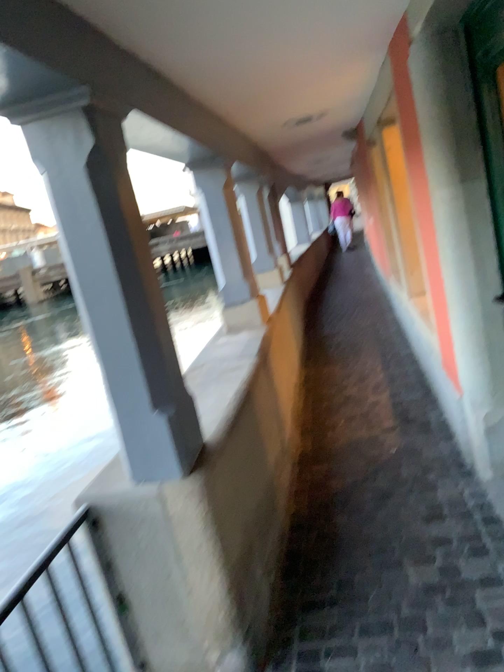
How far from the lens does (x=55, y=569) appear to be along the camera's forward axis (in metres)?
1.53

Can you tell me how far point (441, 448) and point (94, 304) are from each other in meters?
2.08

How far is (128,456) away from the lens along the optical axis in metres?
1.79

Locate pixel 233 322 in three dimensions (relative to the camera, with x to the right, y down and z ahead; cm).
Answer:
(-11, -4, 363)

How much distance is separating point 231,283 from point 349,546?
1.92 metres

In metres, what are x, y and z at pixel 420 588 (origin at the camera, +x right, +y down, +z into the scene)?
(0.61, 0.93, 2.01)

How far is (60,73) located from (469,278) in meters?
1.86

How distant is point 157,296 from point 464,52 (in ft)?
5.11

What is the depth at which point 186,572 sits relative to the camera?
5.91 feet

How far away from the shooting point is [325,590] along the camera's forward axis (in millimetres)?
2139

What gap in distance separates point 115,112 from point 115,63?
15 centimetres

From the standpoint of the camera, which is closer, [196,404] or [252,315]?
[196,404]

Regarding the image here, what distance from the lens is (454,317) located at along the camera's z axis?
104 inches

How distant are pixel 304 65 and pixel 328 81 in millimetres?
551

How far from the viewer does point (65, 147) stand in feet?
5.08

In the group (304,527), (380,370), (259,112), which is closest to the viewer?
(304,527)

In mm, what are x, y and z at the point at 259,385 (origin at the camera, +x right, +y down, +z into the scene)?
(42, 261, 2555)

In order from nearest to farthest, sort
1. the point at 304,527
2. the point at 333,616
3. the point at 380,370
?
1. the point at 333,616
2. the point at 304,527
3. the point at 380,370

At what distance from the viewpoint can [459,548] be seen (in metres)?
2.16

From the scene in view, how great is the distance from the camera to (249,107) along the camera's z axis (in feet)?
11.1

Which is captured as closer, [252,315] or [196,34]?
[196,34]

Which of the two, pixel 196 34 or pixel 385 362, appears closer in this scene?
pixel 196 34

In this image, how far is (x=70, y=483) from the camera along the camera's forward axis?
1798mm
